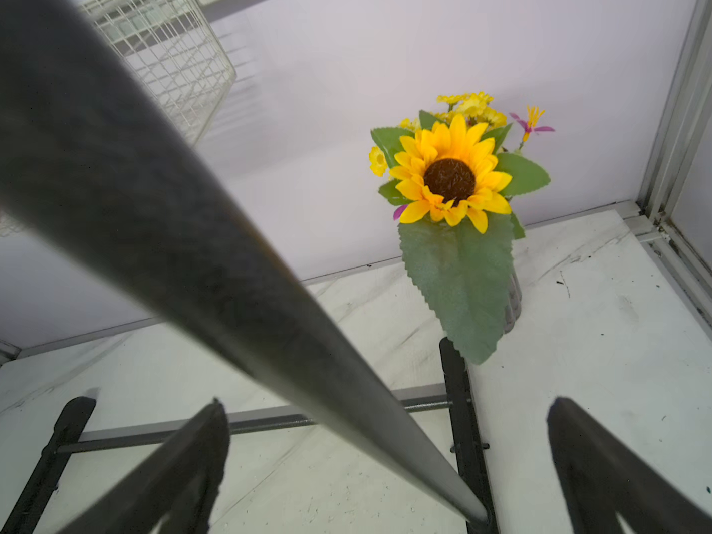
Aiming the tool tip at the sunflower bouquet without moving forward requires 0.049 meters right and 0.014 meters up.
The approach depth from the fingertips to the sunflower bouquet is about 0.158 meters.
